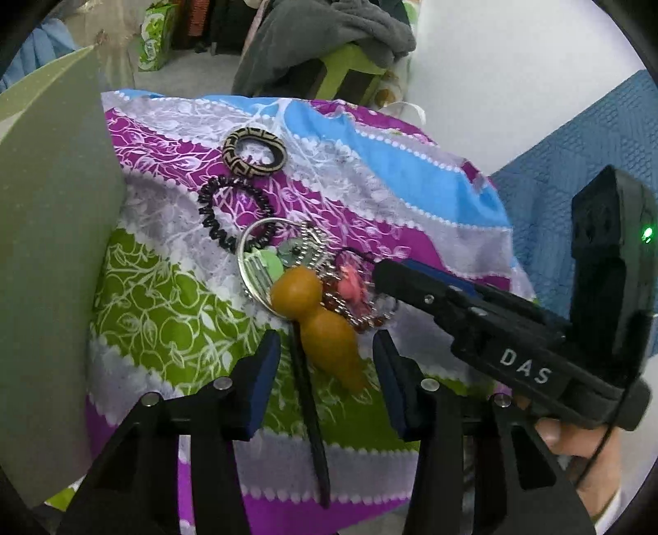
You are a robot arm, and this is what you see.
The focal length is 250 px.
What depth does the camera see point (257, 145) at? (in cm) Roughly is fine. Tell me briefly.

17 centimeters, roughly.

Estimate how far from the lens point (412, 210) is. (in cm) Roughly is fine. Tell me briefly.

It's roughly 24 centimeters from the lens.

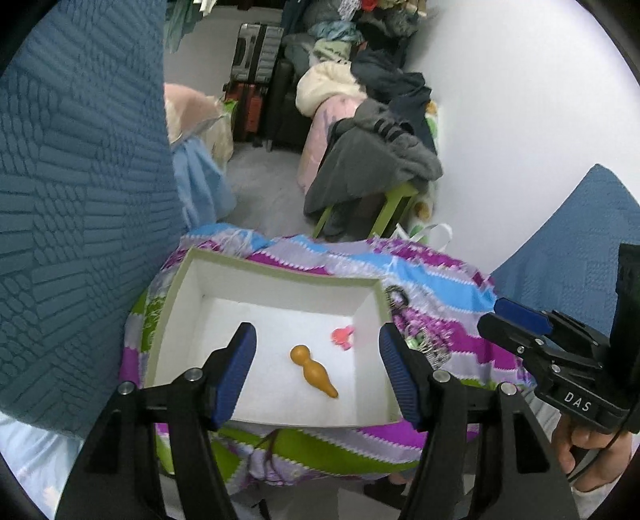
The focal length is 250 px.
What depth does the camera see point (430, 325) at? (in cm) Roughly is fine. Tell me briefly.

42 centimeters, roughly.

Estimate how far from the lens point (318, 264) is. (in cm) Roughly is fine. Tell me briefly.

It's roughly 42 centimeters from the lens.

